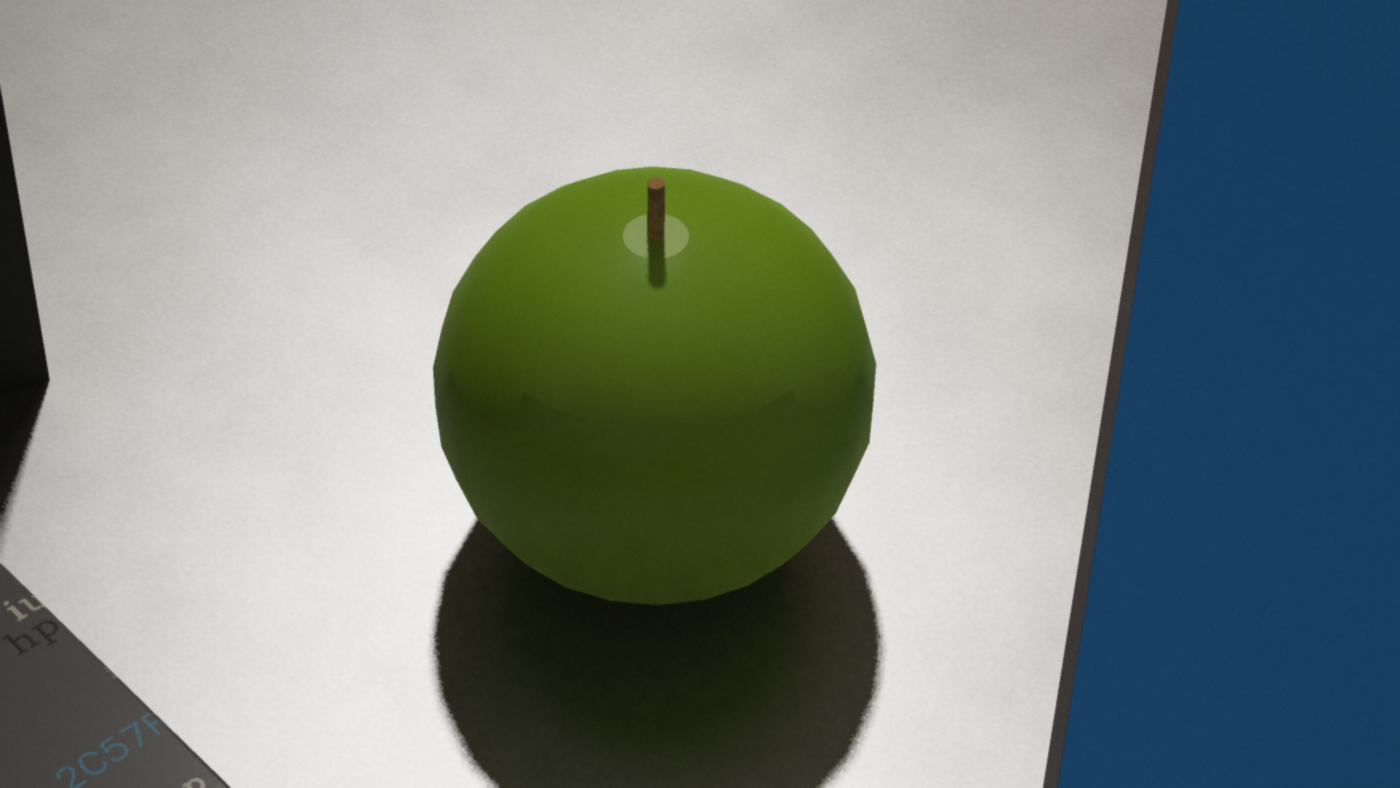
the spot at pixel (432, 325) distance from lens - 577 mm
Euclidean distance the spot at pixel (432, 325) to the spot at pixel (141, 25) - 94 mm
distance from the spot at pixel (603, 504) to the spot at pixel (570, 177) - 117 mm
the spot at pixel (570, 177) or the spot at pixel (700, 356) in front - the spot at pixel (700, 356)
